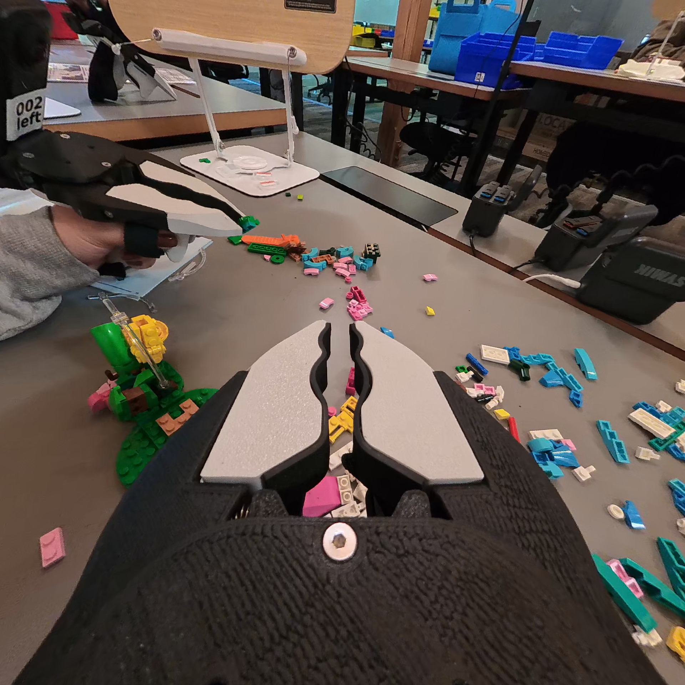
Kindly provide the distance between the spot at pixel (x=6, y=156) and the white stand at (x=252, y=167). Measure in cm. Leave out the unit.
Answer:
38.7
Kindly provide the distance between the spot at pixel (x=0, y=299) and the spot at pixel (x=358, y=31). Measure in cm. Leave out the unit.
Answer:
587.0
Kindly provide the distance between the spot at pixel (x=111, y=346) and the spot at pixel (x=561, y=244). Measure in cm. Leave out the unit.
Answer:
48.6
